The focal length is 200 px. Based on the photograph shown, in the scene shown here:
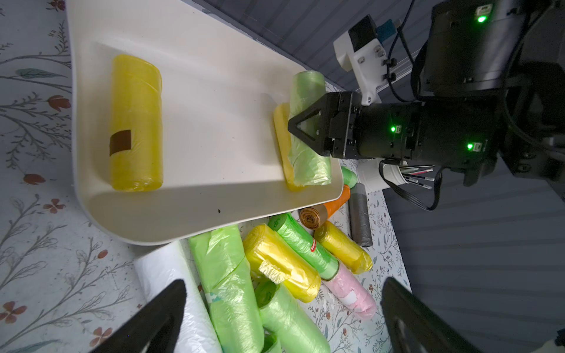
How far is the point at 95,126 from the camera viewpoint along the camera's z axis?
8.15 inches

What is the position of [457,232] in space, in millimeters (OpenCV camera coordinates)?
(526, 157, 592)

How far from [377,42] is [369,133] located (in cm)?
9.6

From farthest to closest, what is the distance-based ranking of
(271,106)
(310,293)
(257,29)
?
(257,29) > (271,106) > (310,293)

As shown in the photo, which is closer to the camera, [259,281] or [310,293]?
[259,281]

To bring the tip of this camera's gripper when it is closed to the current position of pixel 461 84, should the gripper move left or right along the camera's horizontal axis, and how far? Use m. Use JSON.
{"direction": "right", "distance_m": 0.131}

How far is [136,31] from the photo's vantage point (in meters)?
0.25

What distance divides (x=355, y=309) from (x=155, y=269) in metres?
0.35

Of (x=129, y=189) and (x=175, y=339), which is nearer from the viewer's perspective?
(x=175, y=339)

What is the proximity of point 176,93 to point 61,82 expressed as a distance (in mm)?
109

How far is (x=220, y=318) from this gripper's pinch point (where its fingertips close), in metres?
0.16

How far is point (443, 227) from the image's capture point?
24.26 inches

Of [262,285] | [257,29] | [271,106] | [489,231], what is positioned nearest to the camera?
[262,285]

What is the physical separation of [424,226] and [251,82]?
0.67m

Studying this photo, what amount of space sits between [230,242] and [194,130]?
0.510ft

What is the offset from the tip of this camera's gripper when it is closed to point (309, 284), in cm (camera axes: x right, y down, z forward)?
(4.1, 10.0, 19.7)

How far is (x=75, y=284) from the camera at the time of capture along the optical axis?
0.562ft

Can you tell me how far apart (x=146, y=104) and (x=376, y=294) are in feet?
1.93

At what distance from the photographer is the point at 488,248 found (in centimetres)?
54.3

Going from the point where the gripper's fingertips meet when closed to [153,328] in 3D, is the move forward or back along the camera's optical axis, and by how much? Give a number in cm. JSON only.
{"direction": "back", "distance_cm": 2.4}

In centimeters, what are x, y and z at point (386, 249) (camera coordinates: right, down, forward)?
(31.9, 20.7, 60.3)

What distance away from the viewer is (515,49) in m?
0.13

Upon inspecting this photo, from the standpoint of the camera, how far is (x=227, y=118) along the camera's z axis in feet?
1.06

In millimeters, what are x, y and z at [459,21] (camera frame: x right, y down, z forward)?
(119, -98, 133)

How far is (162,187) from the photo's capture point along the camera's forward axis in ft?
0.77

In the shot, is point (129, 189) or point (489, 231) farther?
point (489, 231)

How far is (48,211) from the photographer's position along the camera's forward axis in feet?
0.56
